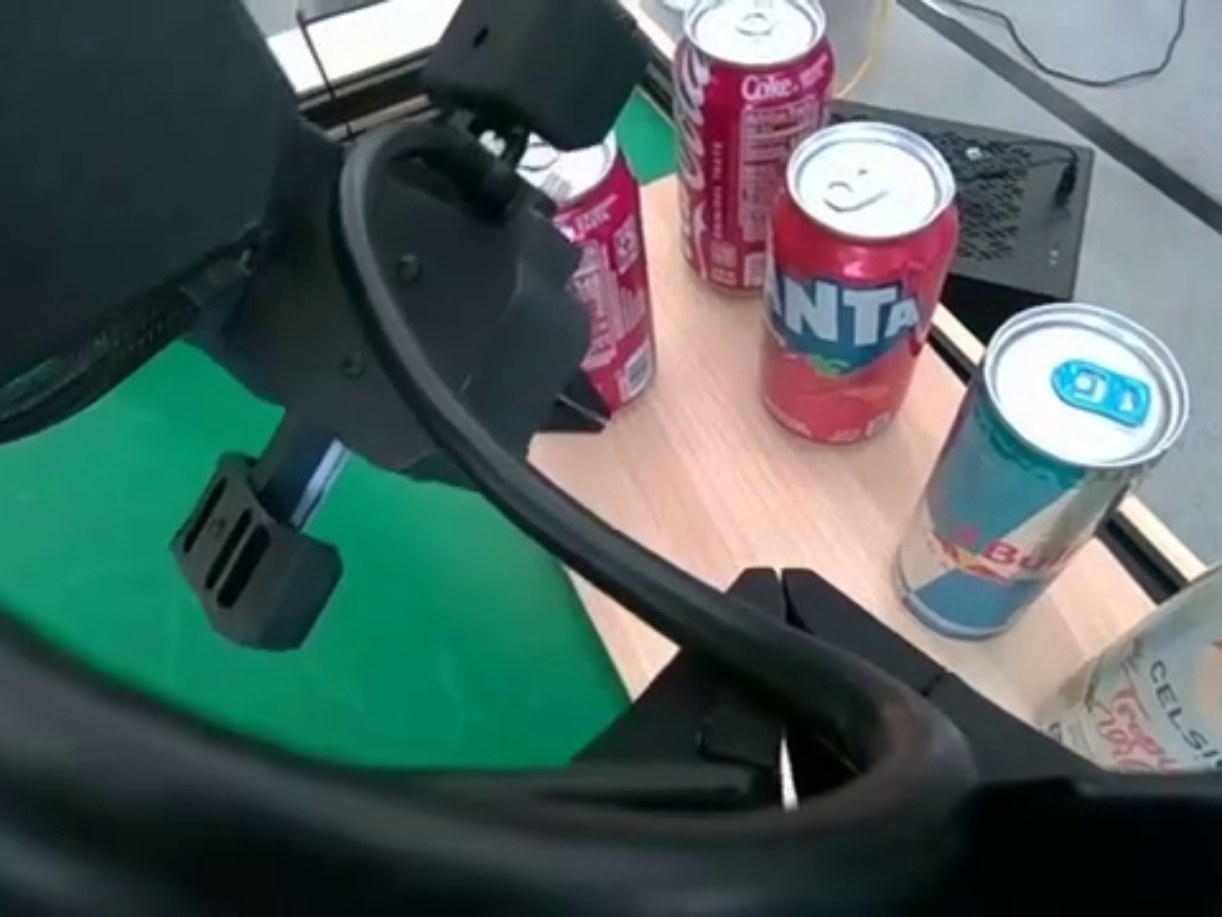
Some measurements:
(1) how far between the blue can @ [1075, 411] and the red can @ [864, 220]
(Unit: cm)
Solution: 9.3 centimetres or so.
